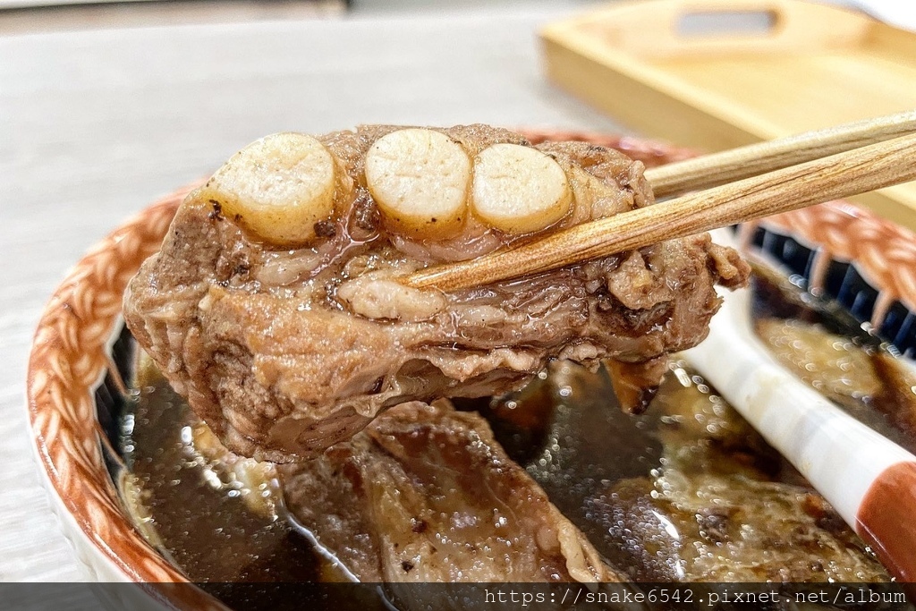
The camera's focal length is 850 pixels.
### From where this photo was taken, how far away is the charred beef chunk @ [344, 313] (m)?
0.098

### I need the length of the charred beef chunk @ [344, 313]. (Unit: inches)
2.8

